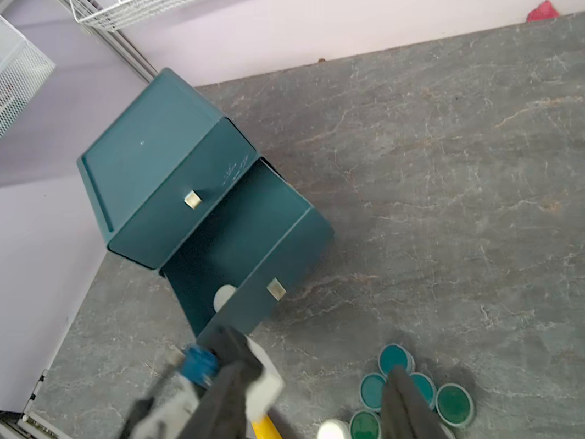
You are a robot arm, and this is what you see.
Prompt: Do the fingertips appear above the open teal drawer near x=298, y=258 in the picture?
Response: no

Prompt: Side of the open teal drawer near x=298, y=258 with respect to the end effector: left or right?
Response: left

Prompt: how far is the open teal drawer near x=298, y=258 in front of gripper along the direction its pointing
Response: about 272 mm

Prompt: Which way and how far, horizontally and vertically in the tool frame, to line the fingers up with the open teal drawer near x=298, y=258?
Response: left: 14 mm, then down: 170 mm

